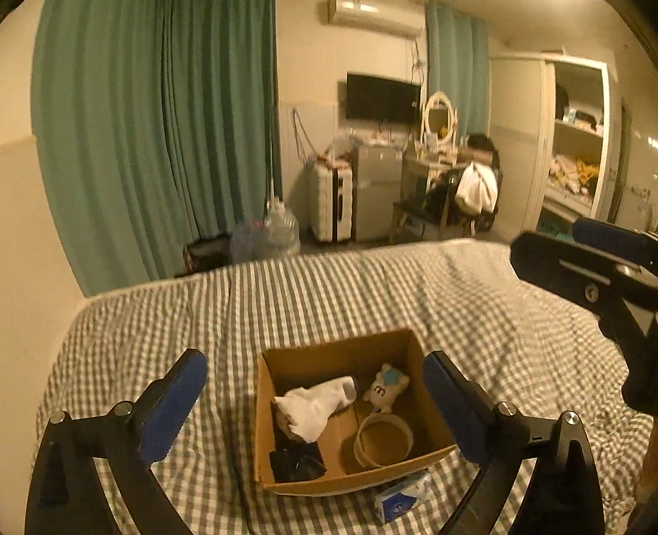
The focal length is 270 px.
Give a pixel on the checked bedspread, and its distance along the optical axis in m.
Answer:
(325, 291), 0.541 m

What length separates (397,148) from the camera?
184.4 centimetres

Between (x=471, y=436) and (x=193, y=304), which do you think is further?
(x=193, y=304)

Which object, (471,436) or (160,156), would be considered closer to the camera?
(471,436)

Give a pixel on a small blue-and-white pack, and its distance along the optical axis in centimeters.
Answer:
[401, 498], 20.6 centimeters

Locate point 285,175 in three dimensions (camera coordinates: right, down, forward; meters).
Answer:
(-0.343, -0.747, 2.072)

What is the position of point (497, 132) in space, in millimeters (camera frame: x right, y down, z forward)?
(1731, -1372, 2090)

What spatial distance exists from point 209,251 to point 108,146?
4.097 feet

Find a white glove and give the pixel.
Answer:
[314,407]

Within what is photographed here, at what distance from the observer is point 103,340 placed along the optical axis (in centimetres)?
36.5

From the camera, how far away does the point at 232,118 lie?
170.1 centimetres

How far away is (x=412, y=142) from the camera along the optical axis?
2080 millimetres

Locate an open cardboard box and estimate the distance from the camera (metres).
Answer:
[432, 418], 0.278 metres

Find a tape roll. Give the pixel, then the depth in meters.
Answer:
(384, 441), 0.297 meters

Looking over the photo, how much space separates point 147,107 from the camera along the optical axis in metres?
1.219

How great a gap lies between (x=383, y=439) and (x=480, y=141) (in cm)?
269.0

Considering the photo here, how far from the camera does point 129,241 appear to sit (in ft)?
3.314

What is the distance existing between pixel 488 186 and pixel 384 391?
133.4 centimetres

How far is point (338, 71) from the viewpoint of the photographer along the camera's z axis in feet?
5.716

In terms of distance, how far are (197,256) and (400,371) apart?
193.6cm

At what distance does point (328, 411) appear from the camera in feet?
1.028

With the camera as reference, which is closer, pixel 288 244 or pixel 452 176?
pixel 452 176
